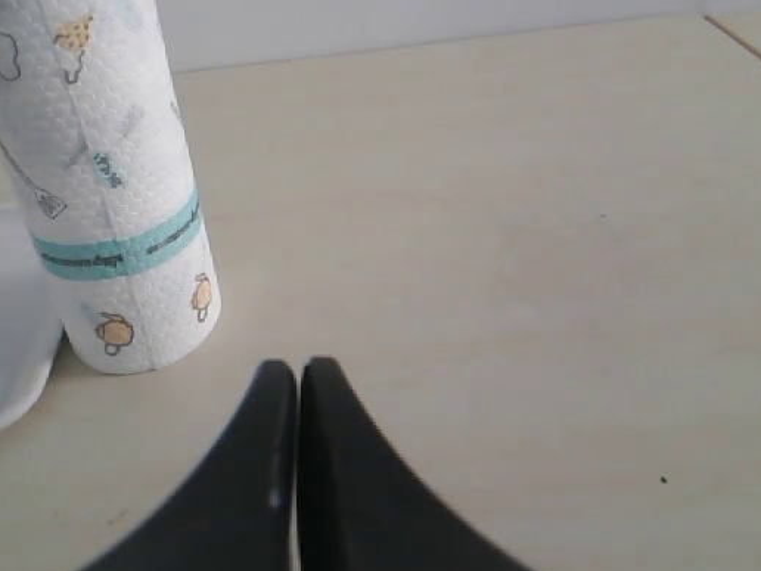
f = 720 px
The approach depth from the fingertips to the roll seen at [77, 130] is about 19.1 centimetres.
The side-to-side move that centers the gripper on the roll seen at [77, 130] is 8.9 centimetres left.
